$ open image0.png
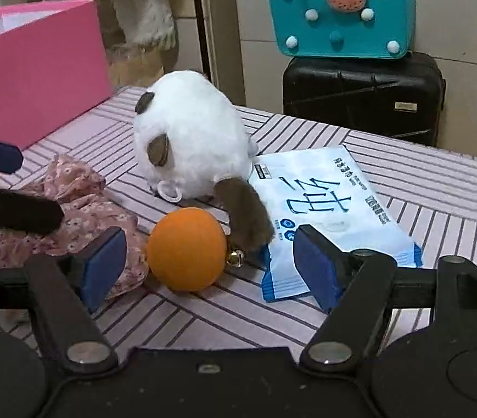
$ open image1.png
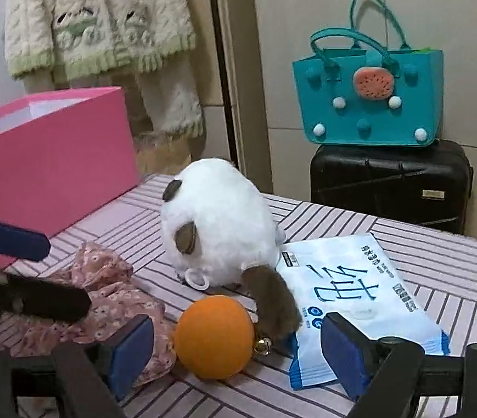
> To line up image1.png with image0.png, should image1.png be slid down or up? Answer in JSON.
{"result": "up"}
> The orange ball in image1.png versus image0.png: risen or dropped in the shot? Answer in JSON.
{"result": "dropped"}
